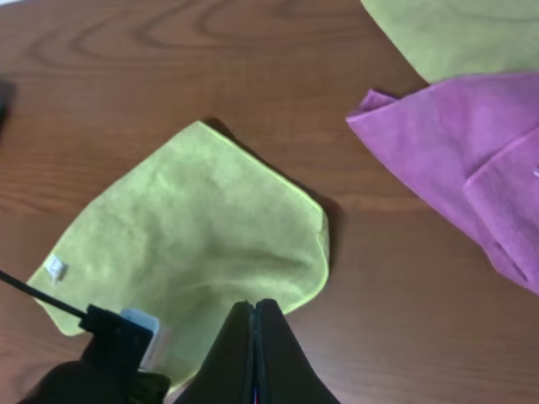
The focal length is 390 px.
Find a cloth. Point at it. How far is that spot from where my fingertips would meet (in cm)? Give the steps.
Where the fingertips would meet: pixel (249, 329), depth ≈ 9.5 cm
Cloth: pixel (483, 133), depth ≈ 33.3 cm
Forward = object depth − fingertip depth = 33.3 − 9.5 = 23.8 cm
Right of the fingertips ≈ 20.2 cm
Down from the fingertips ≈ -8.1 cm
Distance = √(forward² + right² + down²) = √(23.8² + 20.2² + (-8.1)²) = 32.3 cm
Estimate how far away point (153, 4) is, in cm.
53.4
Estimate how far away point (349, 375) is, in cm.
36.2
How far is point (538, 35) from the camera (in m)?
0.337
